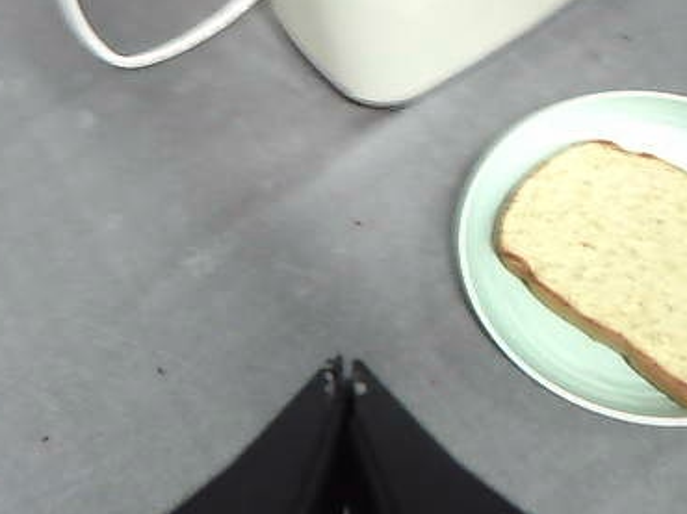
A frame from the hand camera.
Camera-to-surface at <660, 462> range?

43.7 cm

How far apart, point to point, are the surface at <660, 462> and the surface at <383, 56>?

26.8 cm

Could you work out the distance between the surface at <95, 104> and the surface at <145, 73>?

4.2 cm

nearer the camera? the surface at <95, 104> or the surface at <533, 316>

The surface at <533, 316>

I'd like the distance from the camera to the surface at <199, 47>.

60.4 cm

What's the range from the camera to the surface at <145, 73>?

60.1 cm

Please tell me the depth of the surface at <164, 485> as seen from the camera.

46.9 cm

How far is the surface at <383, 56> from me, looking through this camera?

49.0 cm

